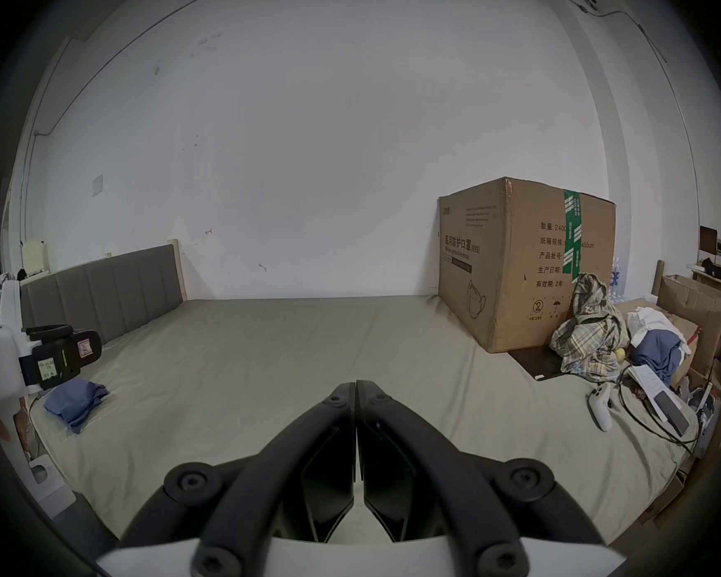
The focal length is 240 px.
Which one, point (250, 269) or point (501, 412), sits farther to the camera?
point (250, 269)

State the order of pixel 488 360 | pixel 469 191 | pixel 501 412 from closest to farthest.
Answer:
pixel 501 412, pixel 488 360, pixel 469 191

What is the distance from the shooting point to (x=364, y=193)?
106.5cm

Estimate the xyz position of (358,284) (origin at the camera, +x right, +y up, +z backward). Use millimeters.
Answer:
(-13, 21, -1186)

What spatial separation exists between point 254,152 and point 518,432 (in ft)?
4.801

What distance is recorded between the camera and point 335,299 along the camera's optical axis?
115.1cm

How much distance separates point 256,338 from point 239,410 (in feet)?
1.159

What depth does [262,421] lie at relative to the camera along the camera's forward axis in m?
0.394

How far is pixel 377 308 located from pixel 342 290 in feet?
0.836

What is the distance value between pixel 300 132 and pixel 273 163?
0.206 m

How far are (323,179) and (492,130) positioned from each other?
0.925m

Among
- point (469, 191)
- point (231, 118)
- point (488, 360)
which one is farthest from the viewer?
point (231, 118)

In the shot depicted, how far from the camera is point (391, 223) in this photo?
1.102 metres

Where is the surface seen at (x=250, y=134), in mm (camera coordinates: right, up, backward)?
(-579, 808, -981)

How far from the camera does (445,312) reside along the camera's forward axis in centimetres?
93.3

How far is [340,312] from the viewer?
982 millimetres

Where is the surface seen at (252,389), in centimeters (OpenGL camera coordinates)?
(-25.4, -24.0, -48.9)

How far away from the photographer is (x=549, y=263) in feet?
1.738

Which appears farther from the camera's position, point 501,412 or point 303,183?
point 303,183

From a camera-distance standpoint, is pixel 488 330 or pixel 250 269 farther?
pixel 250 269

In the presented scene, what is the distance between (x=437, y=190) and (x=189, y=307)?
56.16 inches

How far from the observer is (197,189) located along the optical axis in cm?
106.3

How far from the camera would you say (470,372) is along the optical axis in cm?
53.3
